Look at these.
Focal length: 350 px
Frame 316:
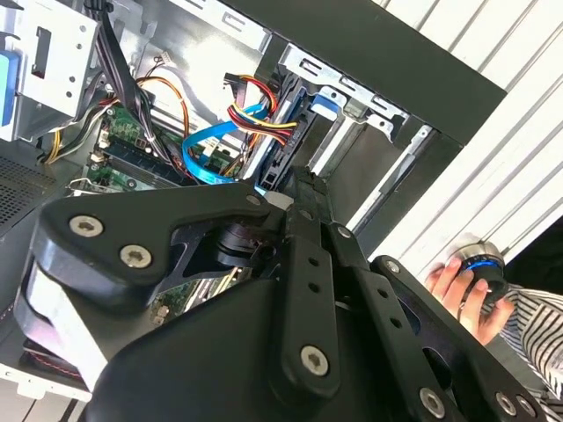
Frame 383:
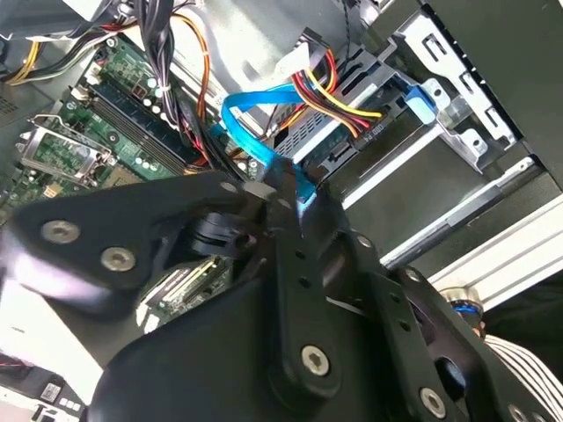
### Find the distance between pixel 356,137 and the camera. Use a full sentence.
In camera coordinates, pixel 356,137 has a depth of 17.7 centimeters.

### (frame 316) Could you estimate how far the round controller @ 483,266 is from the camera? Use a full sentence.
The camera depth at the round controller @ 483,266 is 44.0 centimeters.

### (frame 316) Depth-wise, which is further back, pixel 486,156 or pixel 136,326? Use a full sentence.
Out of pixel 486,156 and pixel 136,326, the one further from the camera is pixel 486,156.

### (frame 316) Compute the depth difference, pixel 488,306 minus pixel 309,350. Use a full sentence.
From the camera, pixel 488,306 is more distant than pixel 309,350 by 38.6 centimeters.

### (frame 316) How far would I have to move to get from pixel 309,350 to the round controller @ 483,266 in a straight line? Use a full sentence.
Pixel 309,350 and the round controller @ 483,266 sit about 45.6 centimeters from each other.

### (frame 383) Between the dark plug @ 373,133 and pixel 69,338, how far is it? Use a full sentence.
A string stretched from pixel 69,338 to the dark plug @ 373,133 would measure 15.3 centimeters.

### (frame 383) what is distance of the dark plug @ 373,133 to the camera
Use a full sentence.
The distance from the camera to the dark plug @ 373,133 is 17.3 centimeters.

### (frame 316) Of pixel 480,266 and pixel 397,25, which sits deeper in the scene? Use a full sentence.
Of pixel 480,266 and pixel 397,25, the one with the larger depth is pixel 480,266.

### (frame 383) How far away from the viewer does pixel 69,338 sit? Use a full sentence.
The distance from the camera to pixel 69,338 comes out to 6.1 centimeters.

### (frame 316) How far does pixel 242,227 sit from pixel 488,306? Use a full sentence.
A straight line from pixel 488,306 to pixel 242,227 would be 45.9 centimeters long.

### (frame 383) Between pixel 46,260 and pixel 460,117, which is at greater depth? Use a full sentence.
When pixel 46,260 and pixel 460,117 are compared by camera distance, the farther is pixel 460,117.

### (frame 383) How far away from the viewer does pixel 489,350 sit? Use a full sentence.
The camera sees pixel 489,350 at a depth of 9.3 centimeters.

